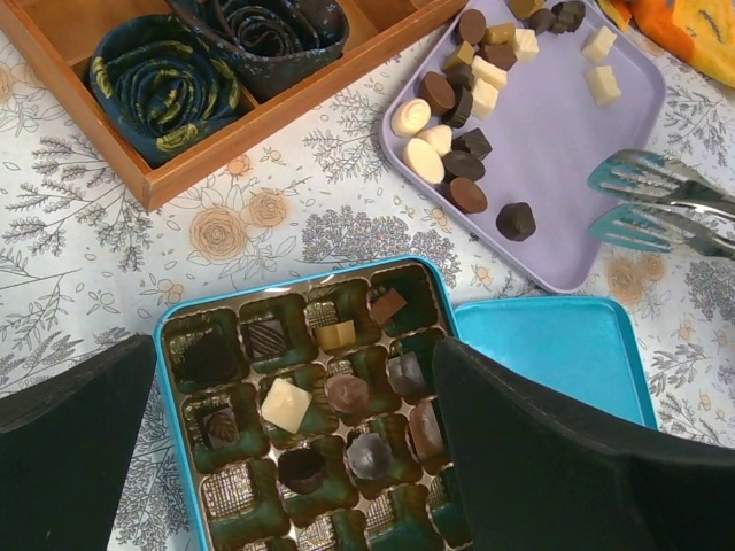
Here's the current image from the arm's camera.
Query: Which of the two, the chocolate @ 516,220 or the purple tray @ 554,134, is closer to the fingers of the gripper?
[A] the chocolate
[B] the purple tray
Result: [A] the chocolate
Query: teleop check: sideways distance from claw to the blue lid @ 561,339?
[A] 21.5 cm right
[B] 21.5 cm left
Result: [A] 21.5 cm right
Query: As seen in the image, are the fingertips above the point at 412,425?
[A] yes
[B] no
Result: [A] yes
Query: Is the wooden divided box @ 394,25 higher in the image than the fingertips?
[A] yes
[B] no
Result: [A] yes
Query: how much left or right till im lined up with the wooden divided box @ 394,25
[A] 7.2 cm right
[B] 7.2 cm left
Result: [A] 7.2 cm right
